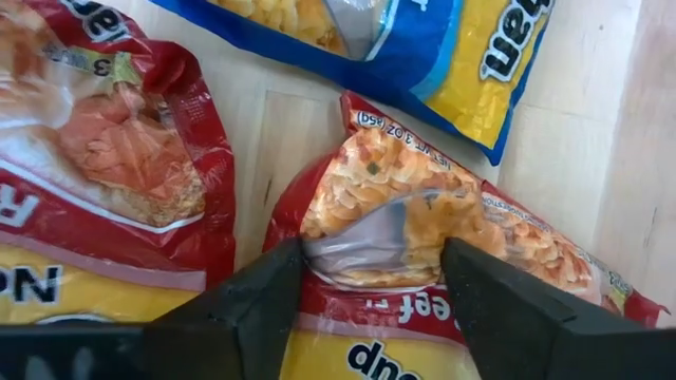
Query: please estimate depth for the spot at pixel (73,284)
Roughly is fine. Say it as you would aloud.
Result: Eight centimetres
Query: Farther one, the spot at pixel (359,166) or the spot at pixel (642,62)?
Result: The spot at pixel (642,62)
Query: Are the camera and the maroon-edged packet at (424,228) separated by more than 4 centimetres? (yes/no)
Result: Yes
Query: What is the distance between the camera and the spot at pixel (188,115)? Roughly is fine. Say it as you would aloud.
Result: Nine centimetres
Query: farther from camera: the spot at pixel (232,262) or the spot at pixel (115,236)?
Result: The spot at pixel (232,262)
